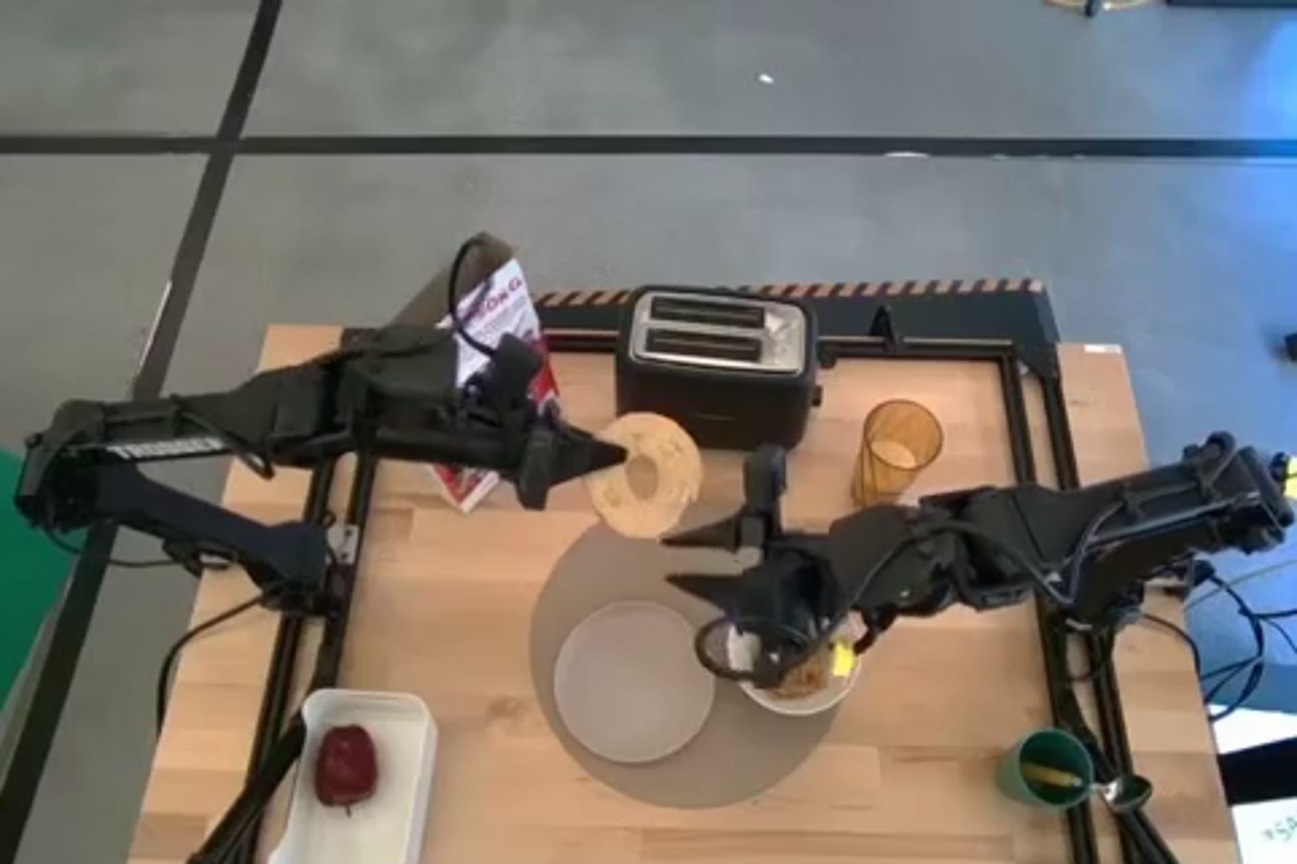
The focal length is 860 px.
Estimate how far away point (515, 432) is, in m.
0.679
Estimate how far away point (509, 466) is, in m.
0.690
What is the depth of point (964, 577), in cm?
56.7
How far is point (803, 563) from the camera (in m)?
0.595
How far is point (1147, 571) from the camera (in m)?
0.817
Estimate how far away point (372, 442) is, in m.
0.657
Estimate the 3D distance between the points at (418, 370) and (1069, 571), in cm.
71.6
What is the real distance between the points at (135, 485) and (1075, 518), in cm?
77.9
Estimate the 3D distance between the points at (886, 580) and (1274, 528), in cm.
35.0
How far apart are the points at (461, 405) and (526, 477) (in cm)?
8.8
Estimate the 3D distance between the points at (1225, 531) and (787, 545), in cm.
34.3
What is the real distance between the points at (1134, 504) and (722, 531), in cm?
29.2
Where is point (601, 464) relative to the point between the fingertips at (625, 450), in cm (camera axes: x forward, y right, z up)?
-1.7, -1.9, -1.2
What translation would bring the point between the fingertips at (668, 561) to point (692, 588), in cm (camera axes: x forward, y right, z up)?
-1.2, 1.9, -2.0
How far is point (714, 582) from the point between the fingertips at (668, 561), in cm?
4.1
